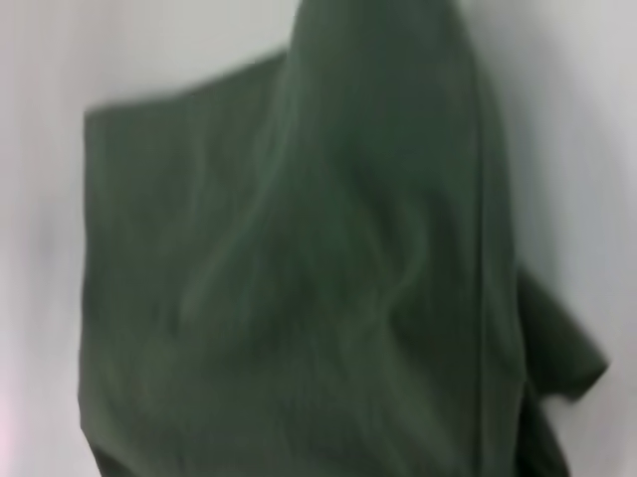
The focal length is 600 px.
How far away does point 587,70 sit from the point where this was shot? 24.6cm.
how far away is point 32,289 from point 572,187 38.5cm.
does point 622,105 sit closer to the lens than point 56,208 does
Answer yes or no. Yes.
Depth to point 572,187, please. 24.5cm.
Which one's further back, point 265,17 or point 40,421? Point 40,421.
